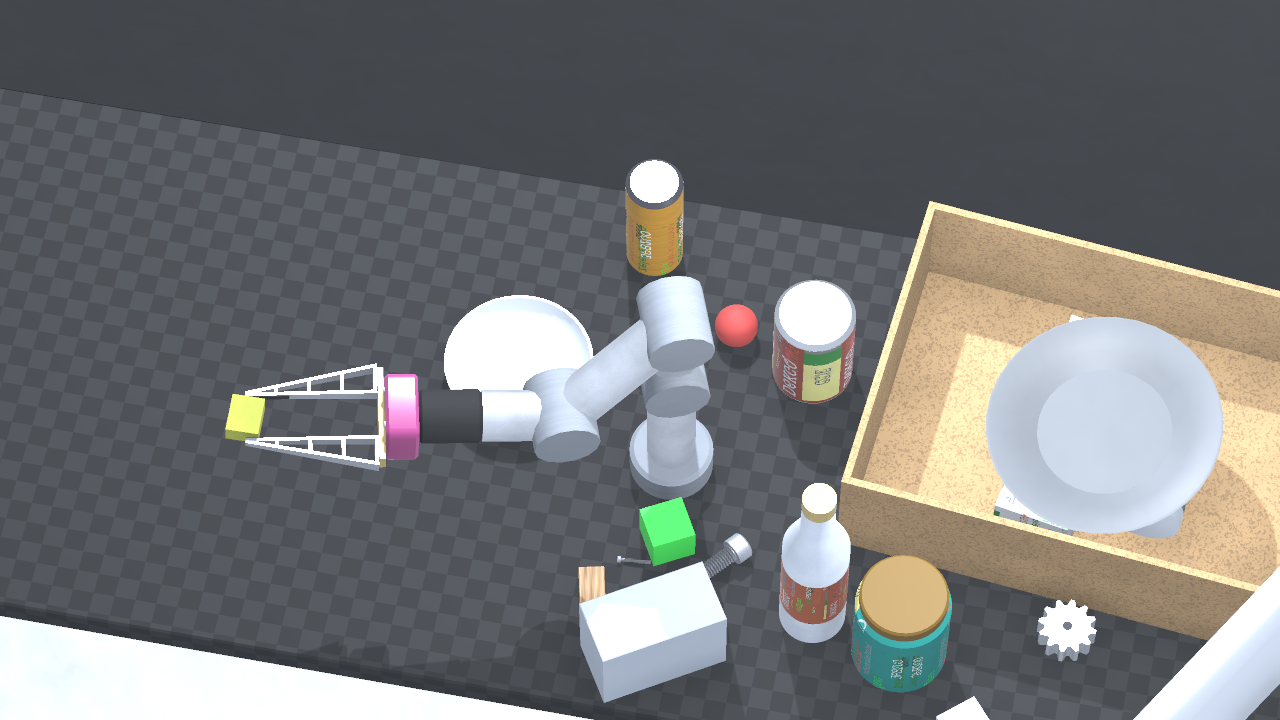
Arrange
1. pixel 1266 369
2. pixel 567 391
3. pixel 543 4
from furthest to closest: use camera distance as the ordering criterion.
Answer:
pixel 543 4 > pixel 1266 369 > pixel 567 391

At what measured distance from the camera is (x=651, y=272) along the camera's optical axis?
4.422 metres

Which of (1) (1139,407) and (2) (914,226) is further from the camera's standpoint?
(2) (914,226)

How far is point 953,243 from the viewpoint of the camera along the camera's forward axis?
4372 millimetres

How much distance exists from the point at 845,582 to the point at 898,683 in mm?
107

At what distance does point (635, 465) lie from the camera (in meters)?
4.304

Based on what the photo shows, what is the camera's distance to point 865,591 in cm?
414.6

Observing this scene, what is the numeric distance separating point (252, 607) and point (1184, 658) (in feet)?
2.756

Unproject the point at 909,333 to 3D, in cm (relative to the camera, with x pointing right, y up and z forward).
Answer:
(25.1, 2.5, 440.0)

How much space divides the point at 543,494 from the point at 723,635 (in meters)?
0.241

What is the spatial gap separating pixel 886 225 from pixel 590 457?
2.707ft

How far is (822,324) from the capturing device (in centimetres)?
428.3

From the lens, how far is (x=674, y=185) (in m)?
4.324

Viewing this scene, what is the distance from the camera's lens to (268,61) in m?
5.018

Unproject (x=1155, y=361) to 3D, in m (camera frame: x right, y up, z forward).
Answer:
(0.466, -0.001, 4.276)

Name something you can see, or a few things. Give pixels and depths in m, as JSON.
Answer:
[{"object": "block", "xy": [667, 531], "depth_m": 4.263}, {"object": "ball", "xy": [736, 325], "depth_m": 4.365}]

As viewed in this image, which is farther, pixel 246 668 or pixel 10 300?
pixel 246 668

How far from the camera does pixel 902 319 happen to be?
14.095 feet
